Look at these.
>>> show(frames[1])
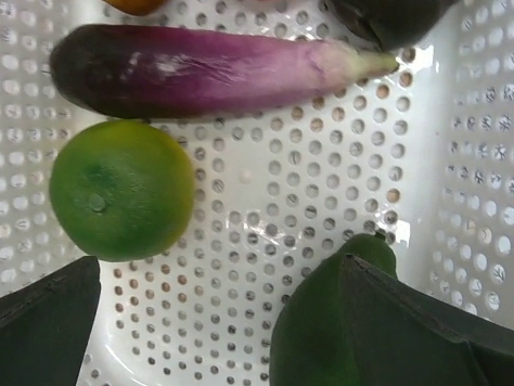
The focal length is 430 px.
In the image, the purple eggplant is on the left.
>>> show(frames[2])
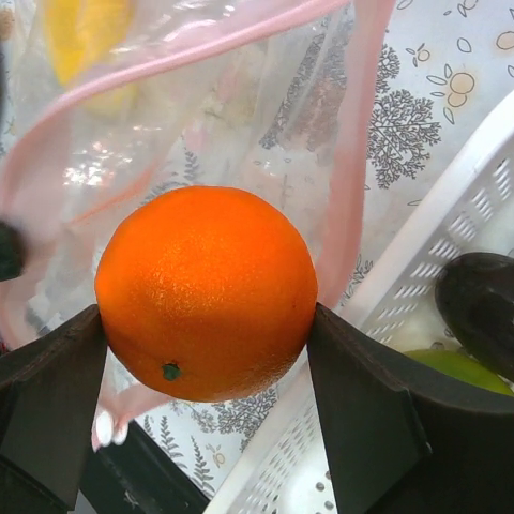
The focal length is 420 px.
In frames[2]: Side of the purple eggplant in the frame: right.
